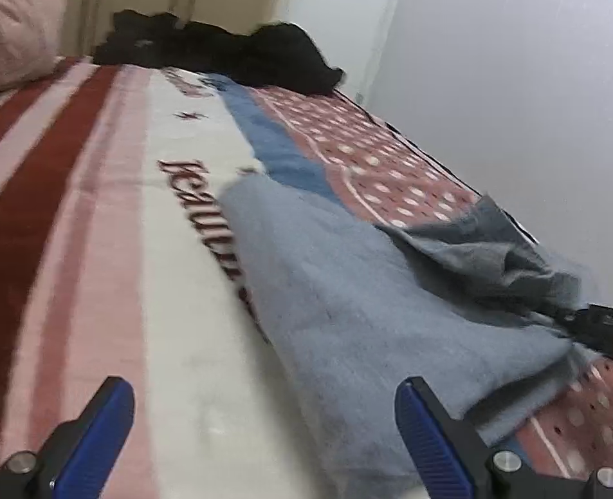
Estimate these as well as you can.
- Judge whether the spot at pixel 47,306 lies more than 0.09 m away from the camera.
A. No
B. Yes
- B
